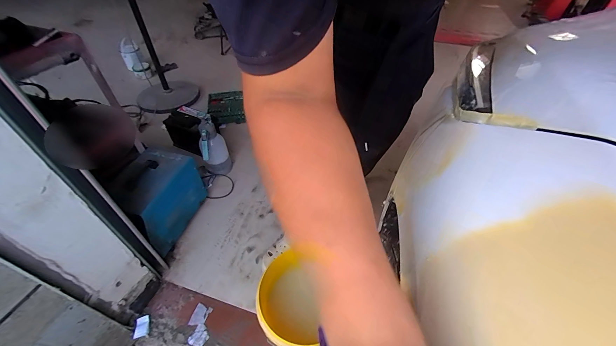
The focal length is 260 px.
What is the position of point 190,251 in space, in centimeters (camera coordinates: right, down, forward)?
(-46.0, 30.8, 101.3)

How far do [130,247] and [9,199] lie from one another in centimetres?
35.1

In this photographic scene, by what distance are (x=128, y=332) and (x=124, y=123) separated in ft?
3.19

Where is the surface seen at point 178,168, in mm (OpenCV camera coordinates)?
(-482, -18, 963)

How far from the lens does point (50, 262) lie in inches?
22.27

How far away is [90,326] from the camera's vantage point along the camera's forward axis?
67.8cm

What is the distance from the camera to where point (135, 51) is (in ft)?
5.89

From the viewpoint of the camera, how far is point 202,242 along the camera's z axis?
104.4cm

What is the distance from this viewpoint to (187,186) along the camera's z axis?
3.365ft

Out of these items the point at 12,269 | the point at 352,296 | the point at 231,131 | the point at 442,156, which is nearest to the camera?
the point at 352,296

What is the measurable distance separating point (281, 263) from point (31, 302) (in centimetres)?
53.1

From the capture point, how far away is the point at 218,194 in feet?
3.96

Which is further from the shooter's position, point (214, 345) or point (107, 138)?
point (107, 138)

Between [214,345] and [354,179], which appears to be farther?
[214,345]

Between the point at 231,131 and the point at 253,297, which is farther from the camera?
the point at 231,131

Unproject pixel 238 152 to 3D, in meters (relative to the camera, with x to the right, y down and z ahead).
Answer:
(-0.365, -0.110, 1.367)

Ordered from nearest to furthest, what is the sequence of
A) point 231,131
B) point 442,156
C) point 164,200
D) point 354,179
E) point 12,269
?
point 354,179, point 442,156, point 12,269, point 164,200, point 231,131

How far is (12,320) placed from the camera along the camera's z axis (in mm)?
499

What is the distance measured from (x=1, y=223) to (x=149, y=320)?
21.10 inches

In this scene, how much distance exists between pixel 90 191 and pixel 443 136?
0.77 meters

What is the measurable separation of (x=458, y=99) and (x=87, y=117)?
1294 mm

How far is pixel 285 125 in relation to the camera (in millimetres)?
223

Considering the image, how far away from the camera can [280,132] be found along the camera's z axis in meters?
0.22
